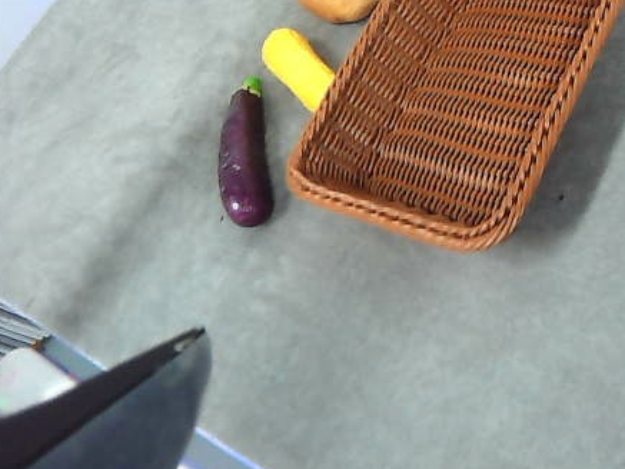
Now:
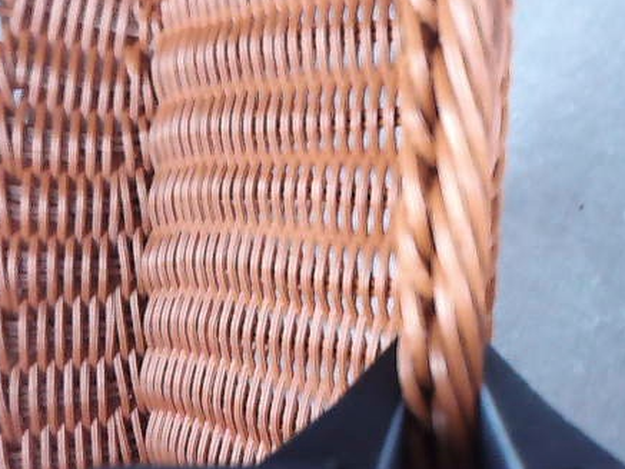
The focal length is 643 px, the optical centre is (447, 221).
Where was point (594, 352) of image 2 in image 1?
out of view
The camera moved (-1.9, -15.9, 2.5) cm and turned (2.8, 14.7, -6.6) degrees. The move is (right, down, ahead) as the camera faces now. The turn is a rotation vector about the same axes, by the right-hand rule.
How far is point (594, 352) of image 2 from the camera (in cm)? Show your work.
Match in image 1: out of view, so can't triangulate
Depth ≈ 46.6 cm
